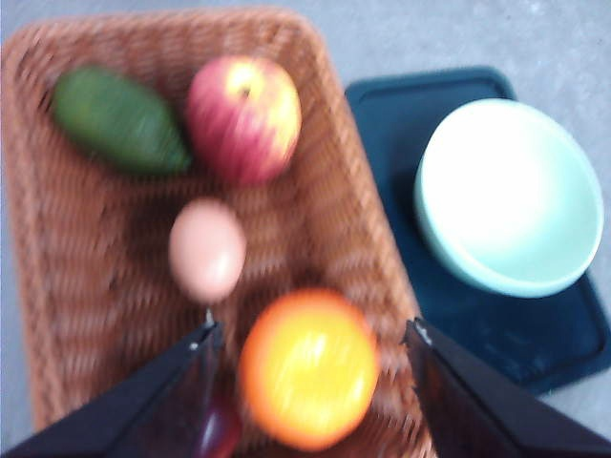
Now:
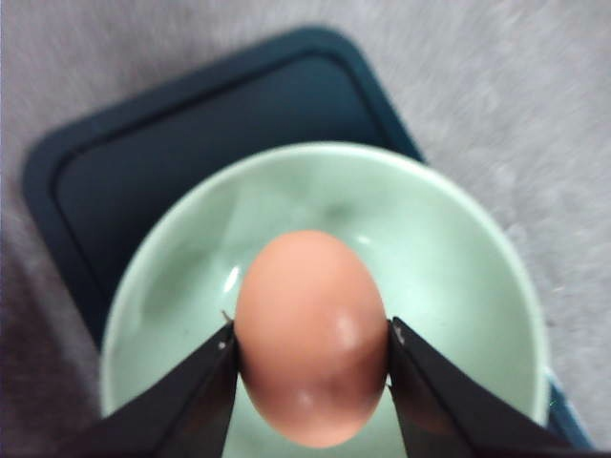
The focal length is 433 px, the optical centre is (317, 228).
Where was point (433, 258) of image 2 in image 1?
[548, 177]
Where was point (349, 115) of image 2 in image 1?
hidden
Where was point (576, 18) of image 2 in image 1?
out of view
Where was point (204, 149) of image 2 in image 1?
[427, 109]
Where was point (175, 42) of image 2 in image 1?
[417, 57]
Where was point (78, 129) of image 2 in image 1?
[372, 83]
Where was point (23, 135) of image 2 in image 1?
[341, 80]
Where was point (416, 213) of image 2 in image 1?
[547, 150]
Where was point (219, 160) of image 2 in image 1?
[433, 117]
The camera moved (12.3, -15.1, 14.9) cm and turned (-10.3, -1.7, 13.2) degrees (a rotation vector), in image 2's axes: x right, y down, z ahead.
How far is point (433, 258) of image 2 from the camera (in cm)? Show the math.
In image 1: (548, 177)
Lens distortion: small
Corrected for the turn = (548, 177) rotated by (10.3, 1.7, -13.2) degrees = (549, 37)
Parallax in y = 37 - 258 = -221 px
Pixels from centre = 37 - 228 = -191 px
Depth = (focal length × move down - pixels from centre × move ahead) / parallax = (433 × (-15.1) - (-191) × 14.9) / (-221) = (-6538.3 - (-2845.9)) / (-221) = -3692.4 / (-221) = 16.7 cm
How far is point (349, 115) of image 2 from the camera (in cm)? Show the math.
In image 1: hidden, so can't triangulate
Estimated depth ≈ 20.9 cm
